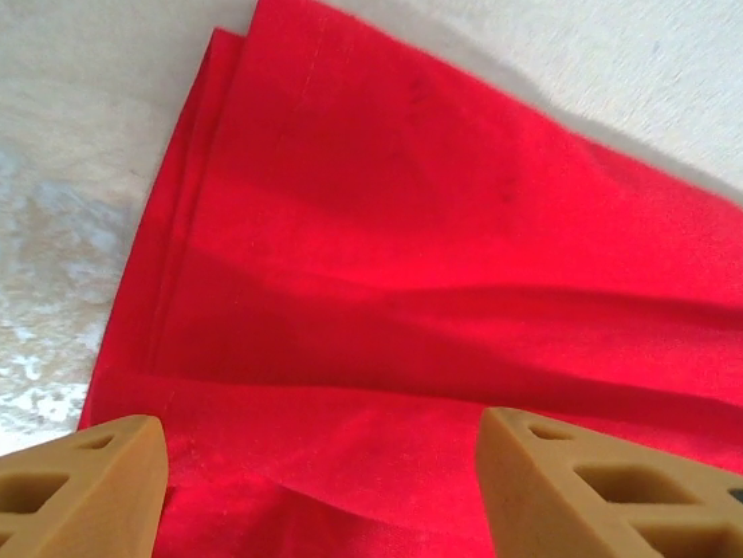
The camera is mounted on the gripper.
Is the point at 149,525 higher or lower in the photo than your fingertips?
lower
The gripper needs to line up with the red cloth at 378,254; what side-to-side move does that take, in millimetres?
right 16
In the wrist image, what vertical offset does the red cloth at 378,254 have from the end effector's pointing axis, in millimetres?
up 11
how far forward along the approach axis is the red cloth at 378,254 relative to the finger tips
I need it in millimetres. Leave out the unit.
50
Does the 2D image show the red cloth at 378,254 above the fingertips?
yes
